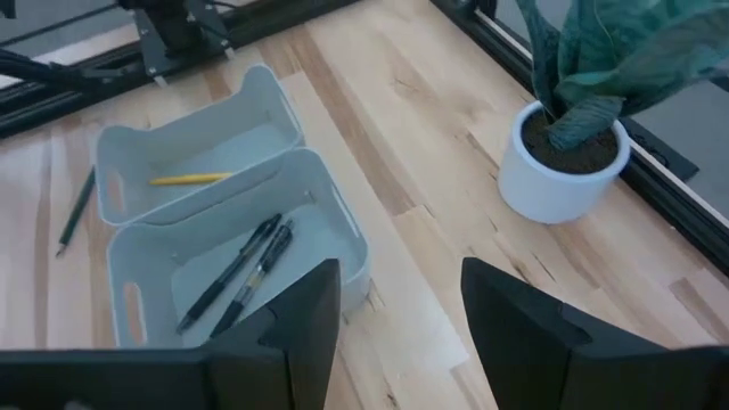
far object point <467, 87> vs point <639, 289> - point <467, 87>
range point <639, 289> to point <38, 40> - 330.7 cm
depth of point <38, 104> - 52.6 cm
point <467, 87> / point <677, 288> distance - 30.4 cm
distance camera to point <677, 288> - 31.6 cm
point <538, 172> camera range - 30.8 cm
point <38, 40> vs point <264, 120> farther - point <38, 40>
